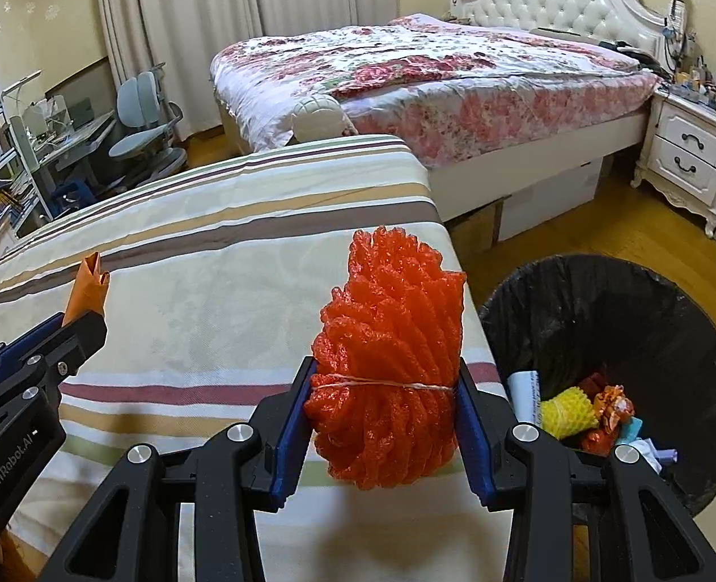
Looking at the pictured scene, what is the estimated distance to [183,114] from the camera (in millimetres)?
2286

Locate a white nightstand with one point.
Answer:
[696, 159]

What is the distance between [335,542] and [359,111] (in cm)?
64.2

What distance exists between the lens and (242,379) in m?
0.17

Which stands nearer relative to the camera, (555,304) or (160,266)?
(160,266)

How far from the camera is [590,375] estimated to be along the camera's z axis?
0.30 meters

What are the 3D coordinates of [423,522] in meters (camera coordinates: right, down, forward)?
(0.024, 0.092, 0.115)

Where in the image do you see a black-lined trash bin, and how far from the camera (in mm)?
(639, 312), 273 mm

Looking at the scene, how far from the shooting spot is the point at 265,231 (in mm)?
264

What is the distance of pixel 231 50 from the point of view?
147.0 centimetres

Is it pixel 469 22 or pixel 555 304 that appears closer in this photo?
pixel 555 304

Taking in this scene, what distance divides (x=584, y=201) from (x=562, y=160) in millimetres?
406

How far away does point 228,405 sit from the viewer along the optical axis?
0.16 m

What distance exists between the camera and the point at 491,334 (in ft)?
0.88

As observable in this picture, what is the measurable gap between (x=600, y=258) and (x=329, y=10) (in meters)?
3.01

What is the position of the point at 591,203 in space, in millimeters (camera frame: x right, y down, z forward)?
(1023, -384, 1259)

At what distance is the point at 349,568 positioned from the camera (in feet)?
0.34

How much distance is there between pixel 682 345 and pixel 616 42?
185.7cm

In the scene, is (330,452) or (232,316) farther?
(232,316)
